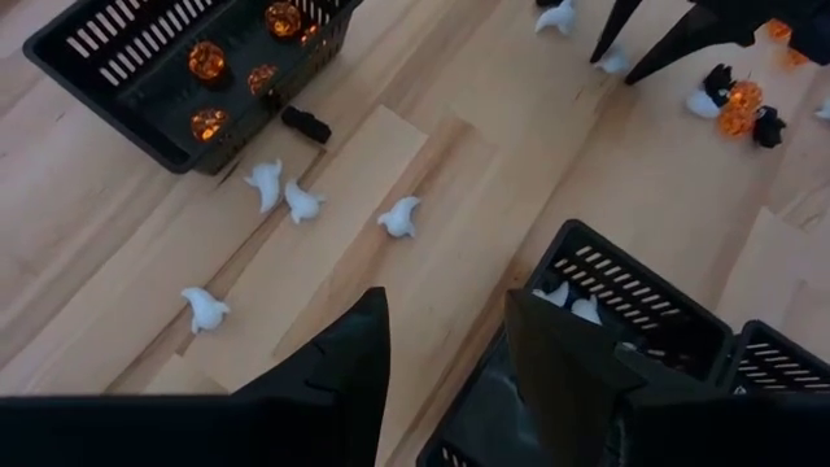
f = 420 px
[request] Would moving the orange rounded decoration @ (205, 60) leftward in the camera view bring it horizontally closer to the white ghost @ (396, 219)?
[reply] no
[request] If the screen darkens row by row starting at the top, which of the white ghost or the orange rounded decoration goes dark first?
[reply] the orange rounded decoration
[request] Which word wrongly describes where the white ghost is relative to the orange rounded decoration, right or left?
[reply] left
[request] Suppose the black basket @ (110, 49) and a cup placed at the exact middle of the image trade positions. Which way does the black basket @ (110, 49) travel, left or right?
[reply] right
